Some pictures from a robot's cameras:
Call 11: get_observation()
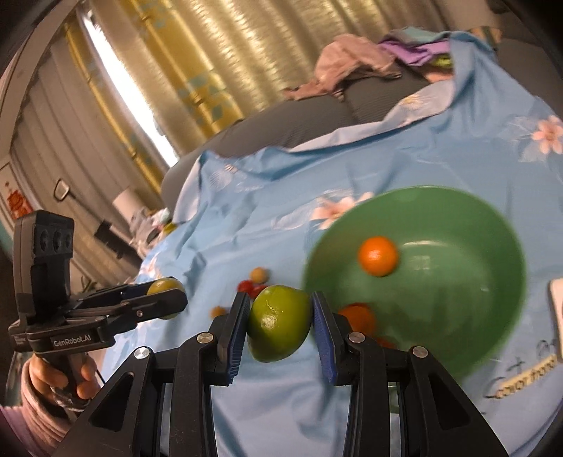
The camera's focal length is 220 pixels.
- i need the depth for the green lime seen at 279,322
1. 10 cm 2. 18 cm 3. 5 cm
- 1
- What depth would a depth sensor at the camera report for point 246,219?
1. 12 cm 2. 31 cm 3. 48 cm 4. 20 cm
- 3
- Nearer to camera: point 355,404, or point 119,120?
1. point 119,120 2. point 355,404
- 2
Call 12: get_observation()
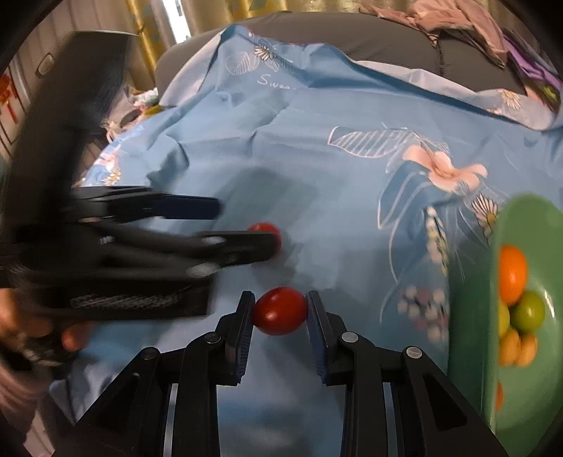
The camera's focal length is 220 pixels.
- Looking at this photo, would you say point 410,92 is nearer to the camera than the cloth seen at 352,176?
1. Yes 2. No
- 2
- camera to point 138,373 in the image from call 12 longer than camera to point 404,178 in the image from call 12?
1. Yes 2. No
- 2
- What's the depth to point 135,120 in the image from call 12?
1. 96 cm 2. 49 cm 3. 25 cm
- 2
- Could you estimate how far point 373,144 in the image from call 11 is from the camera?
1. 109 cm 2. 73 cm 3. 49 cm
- 3
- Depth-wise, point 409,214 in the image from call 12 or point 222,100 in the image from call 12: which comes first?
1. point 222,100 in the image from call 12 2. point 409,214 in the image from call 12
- 2
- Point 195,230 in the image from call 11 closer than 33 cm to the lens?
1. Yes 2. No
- 2
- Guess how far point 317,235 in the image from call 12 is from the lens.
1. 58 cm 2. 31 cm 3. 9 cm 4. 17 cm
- 4
